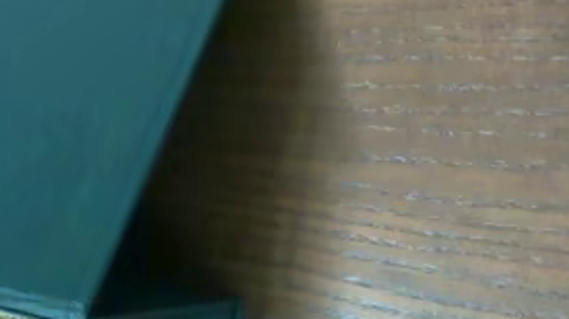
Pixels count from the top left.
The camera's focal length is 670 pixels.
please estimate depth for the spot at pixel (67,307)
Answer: 6.5 inches
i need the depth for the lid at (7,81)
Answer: 8.8 inches
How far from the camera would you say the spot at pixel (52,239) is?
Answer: 7.0 inches
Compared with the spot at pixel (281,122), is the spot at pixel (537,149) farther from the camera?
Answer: No
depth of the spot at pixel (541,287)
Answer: 7.6 inches
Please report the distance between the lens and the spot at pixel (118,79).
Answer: 8.1 inches
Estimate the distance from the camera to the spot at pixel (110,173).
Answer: 7.3 inches
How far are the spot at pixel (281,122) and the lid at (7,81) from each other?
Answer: 3.7 inches
